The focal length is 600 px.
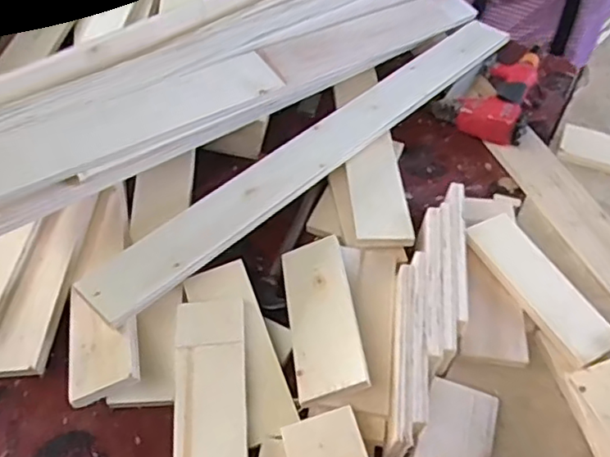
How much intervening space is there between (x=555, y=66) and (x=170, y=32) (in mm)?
671

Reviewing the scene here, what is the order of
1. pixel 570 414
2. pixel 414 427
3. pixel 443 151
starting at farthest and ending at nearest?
pixel 443 151 > pixel 570 414 > pixel 414 427

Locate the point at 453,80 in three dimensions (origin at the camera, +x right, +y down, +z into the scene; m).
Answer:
(0.229, -0.228, 0.926)

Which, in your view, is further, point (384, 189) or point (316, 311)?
point (384, 189)

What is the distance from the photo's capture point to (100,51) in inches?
28.66

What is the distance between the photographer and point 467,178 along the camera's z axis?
2.826 ft

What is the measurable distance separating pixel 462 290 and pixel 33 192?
457mm

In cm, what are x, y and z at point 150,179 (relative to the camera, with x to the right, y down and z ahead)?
(-19.5, -6.2, 75.8)

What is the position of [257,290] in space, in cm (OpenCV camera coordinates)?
(-5.5, 7.2, 69.8)

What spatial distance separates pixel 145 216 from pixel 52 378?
208 millimetres

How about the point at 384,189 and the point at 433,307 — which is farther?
the point at 384,189

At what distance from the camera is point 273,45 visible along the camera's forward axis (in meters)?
0.803

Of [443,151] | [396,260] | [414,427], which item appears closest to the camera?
[414,427]

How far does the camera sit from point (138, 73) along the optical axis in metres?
0.680

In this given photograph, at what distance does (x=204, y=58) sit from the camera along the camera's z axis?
29.34 inches

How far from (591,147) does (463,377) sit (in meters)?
0.448

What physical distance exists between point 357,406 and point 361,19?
53.8 cm

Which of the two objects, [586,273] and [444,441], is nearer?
[444,441]

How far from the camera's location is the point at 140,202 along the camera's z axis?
73.7 centimetres

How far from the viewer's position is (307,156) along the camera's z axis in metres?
0.768

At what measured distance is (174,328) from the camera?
2.098ft

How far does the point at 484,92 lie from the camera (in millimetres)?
953

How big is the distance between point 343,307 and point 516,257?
0.227 meters
